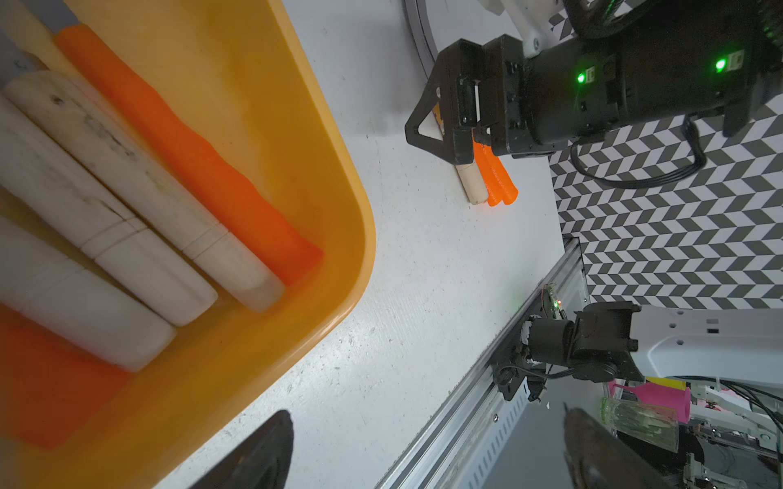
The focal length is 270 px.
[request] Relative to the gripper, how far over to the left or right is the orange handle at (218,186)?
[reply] About 10.0 centimeters to the left, I think.
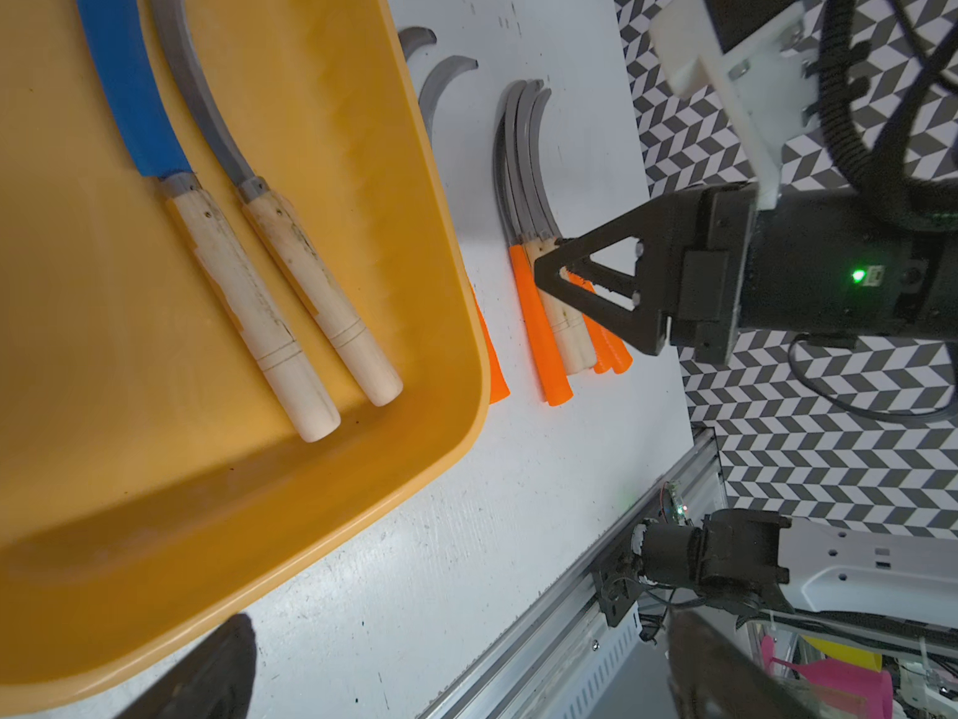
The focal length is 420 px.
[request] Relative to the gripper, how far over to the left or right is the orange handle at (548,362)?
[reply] About 11.2 centimeters to the right, I think.
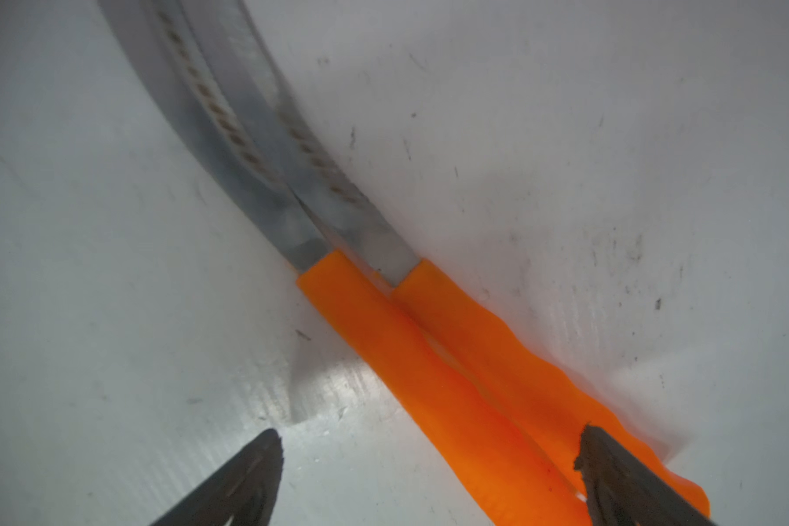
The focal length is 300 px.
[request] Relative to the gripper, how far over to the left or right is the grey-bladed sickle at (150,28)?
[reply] About 6.2 centimeters to the left, I think.
